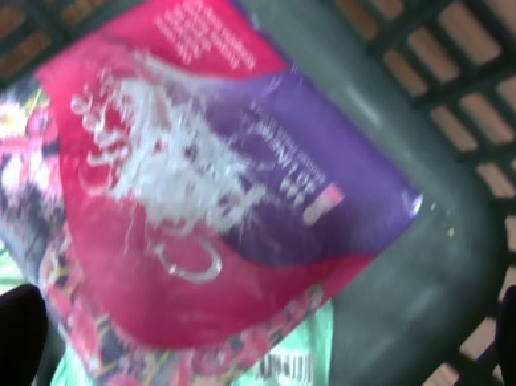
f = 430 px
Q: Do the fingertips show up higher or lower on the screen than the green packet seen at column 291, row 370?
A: higher
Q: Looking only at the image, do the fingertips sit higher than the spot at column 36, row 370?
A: yes
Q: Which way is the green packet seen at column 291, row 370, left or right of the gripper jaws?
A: right
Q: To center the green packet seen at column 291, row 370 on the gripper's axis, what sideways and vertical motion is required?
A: right: 1.3 cm, down: 9.7 cm
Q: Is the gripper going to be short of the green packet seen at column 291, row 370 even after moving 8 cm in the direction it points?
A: no
